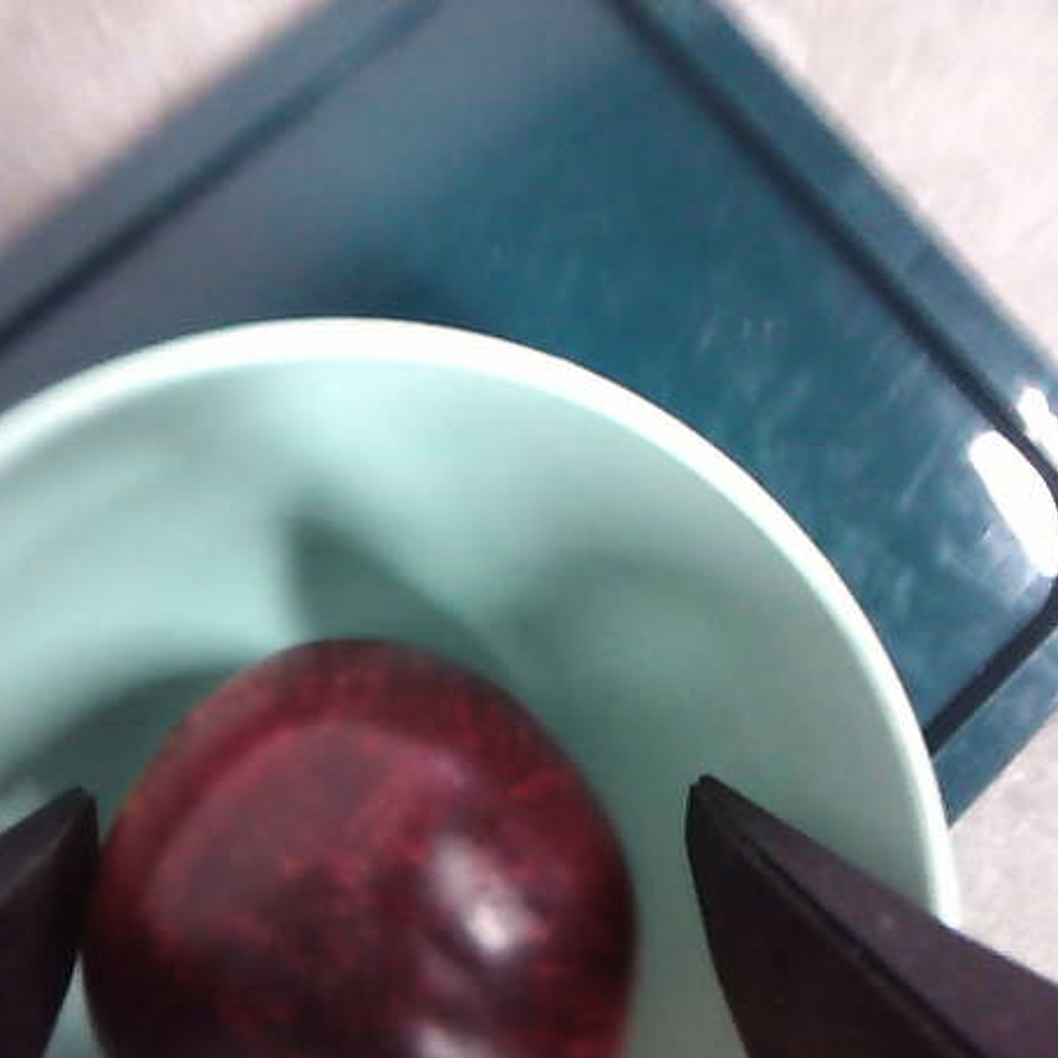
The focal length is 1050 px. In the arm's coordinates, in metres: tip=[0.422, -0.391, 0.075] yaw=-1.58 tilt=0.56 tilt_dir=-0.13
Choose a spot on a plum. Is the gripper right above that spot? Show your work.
Plum: at (361, 889)
Spot straight below the gripper: (405, 813)
Offset right in the image ≈ -0.006 m
Offset up in the image ≈ -0.006 m
Image right, in the arm's axes = (cos(yaw), sin(yaw)) = (cos(-1.58), sin(-1.58)) = (-0.009, -1.000)
Image up, in the arm's axes = (-sin(yaw), cos(yaw)) = (1.000, -0.009)
Move = offset right · image right + offset up · image up = -0.006 · (-0.009, -1.000) + (-0.006) · (1.000, -0.009) = (-0.006, 0.006) m
Goal = tip + move = (0.422, -0.391) + (-0.006, 0.006) = (0.416, -0.385) m
Distance to move = √((-0.006)² + 0.006²) = 0.008 m
Lined up (within 0.02 m)? 0.008 < 0.02, so yes
